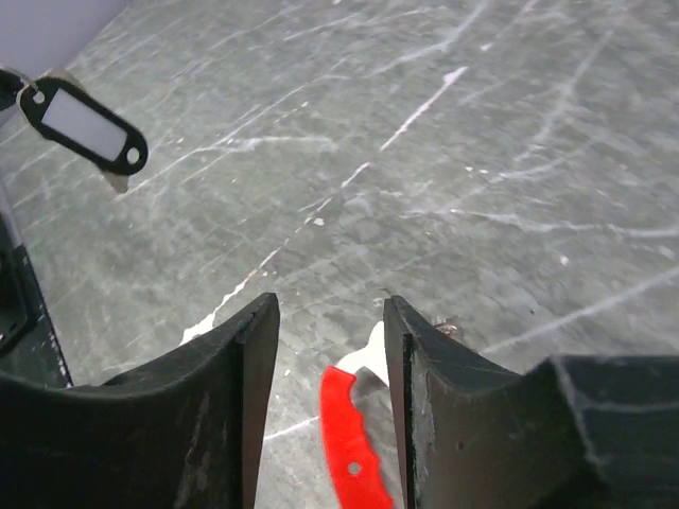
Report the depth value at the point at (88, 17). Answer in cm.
59.4 centimeters
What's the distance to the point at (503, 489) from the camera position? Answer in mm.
52 millimeters
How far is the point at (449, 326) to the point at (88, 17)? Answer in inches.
26.3 inches
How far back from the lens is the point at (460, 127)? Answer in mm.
323 millimeters
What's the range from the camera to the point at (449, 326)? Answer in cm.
26.9 centimeters
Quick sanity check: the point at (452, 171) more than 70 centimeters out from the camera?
no
